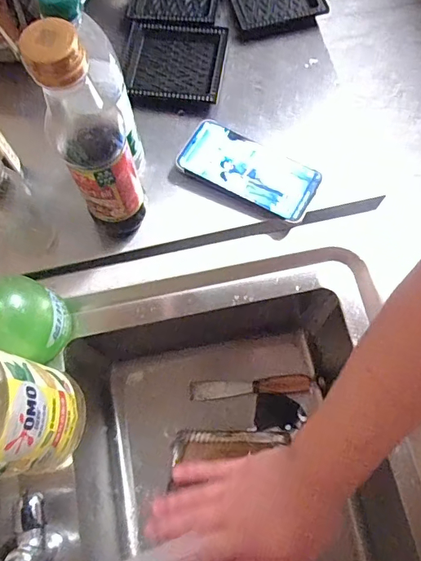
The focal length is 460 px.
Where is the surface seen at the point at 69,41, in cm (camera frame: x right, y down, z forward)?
(-9.9, -16.8, 32.0)

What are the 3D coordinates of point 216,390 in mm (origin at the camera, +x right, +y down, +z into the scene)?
(10, 170, 707)

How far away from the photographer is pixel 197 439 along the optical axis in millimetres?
491

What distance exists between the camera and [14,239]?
0.522 m

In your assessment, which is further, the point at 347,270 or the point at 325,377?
the point at 325,377

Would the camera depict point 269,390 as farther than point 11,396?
Yes

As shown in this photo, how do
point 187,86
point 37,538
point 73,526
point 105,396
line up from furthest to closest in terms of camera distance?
point 105,396, point 187,86, point 73,526, point 37,538

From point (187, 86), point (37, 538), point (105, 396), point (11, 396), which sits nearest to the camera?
point (11, 396)

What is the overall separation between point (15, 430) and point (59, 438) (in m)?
0.090

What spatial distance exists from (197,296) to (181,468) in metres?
0.186

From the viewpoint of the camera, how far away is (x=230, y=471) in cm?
42.5

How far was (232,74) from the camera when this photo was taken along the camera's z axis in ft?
2.086

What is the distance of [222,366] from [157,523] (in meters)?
0.306

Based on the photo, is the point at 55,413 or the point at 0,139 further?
the point at 0,139

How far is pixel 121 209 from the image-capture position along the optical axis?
0.488 metres

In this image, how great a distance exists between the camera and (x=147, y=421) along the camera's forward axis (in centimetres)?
68.9

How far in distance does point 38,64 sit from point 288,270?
0.337 metres

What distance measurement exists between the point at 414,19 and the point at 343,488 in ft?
6.935

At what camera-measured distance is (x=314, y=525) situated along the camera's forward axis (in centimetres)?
36.6

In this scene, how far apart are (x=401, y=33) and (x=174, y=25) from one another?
5.342 ft

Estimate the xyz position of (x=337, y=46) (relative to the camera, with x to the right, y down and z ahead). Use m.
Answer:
(0.523, -0.966, 1.873)

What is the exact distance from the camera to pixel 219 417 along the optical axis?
701 mm

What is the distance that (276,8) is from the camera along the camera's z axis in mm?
667
